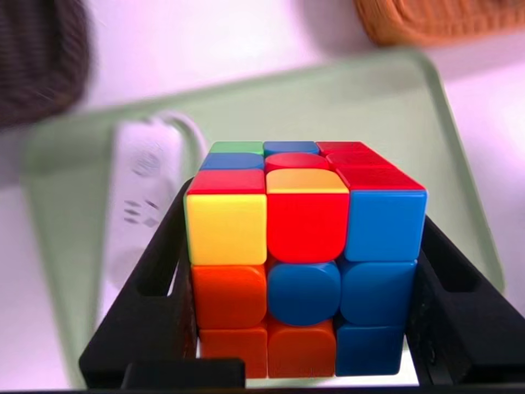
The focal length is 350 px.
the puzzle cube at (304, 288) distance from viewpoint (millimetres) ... 94
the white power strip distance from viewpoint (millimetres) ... 275
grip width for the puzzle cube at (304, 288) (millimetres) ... 19
